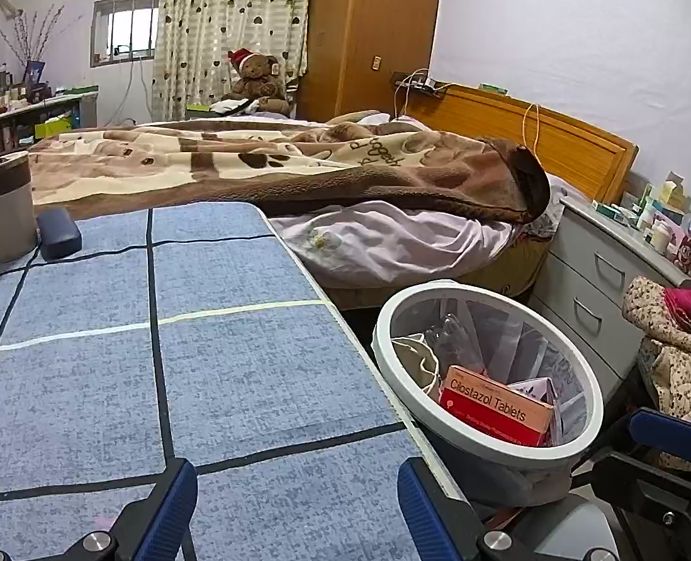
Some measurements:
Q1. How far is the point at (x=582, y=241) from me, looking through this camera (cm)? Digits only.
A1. 87.0

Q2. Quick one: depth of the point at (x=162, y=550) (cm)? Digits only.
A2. 6.4

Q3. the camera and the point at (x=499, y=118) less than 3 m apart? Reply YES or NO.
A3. YES.

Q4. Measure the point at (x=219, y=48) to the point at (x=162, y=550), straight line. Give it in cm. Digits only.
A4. 288.2

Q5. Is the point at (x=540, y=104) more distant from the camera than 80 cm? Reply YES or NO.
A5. YES.

